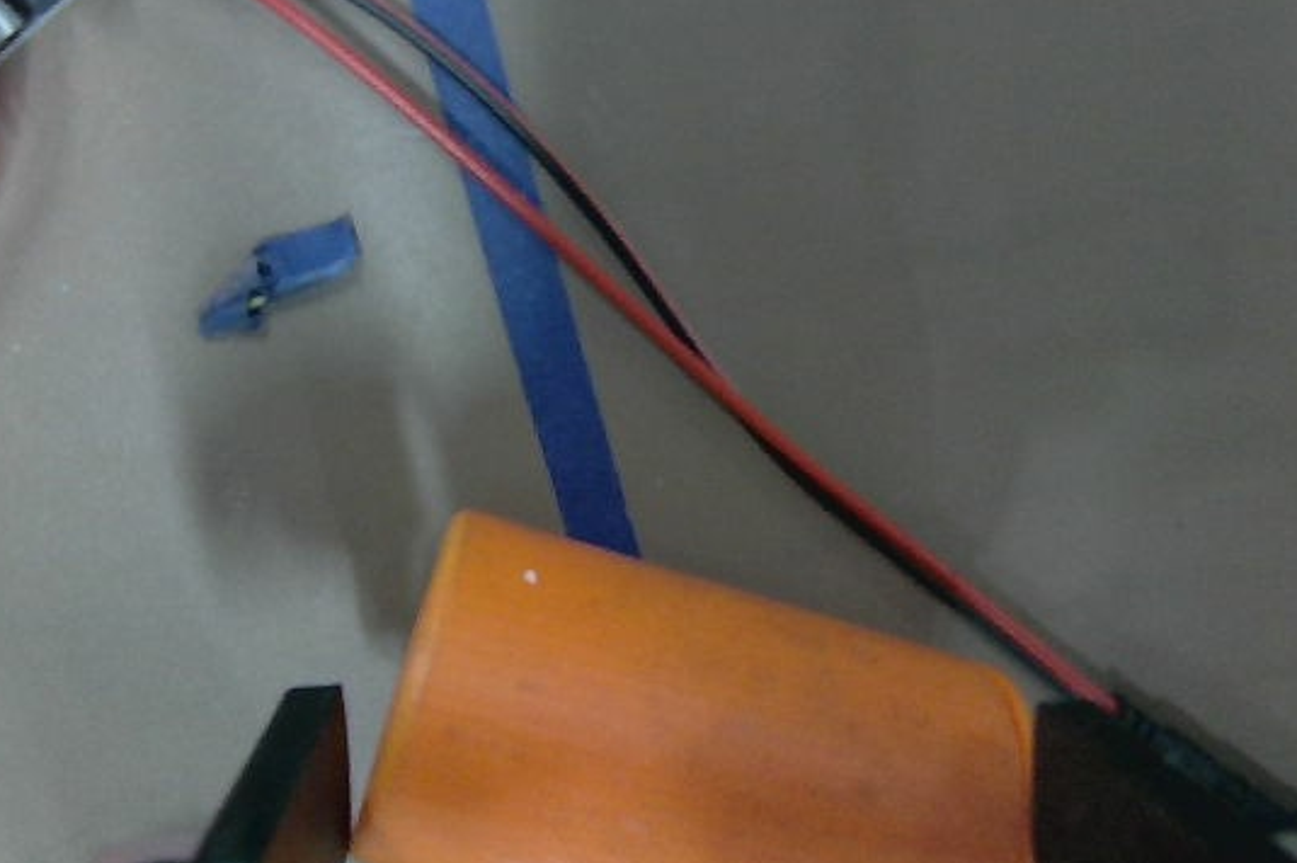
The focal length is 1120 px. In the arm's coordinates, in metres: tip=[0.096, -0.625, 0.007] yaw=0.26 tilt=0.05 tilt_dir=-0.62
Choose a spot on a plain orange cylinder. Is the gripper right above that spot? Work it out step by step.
Plain orange cylinder: pixel (684, 711)
Going straight down, the gripper lands at: (680, 705)
Offset right in the picture: about -0.002 m
Offset up in the picture: about 0.014 m
Picture right, in the arm's axes = (cos(yaw), sin(yaw)) = (cos(0.26), sin(0.26)) = (0.966, 0.257)
Picture up, in the arm's axes = (-sin(yaw), cos(yaw)) = (-0.257, 0.966)
Move = offset right * picture right + offset up * picture up = -0.002 * (0.966, 0.257) + 0.014 * (-0.257, 0.966) = (-0.006, 0.013) m
New position = tip + move = (0.096, -0.625) + (-0.006, 0.013) = (0.090, -0.612) m
Distance to move = sqrt((-0.006)^2 + 0.013^2) = 0.014 m
Lined up (within 0.02 m)? 0.014 < 0.02, so yes
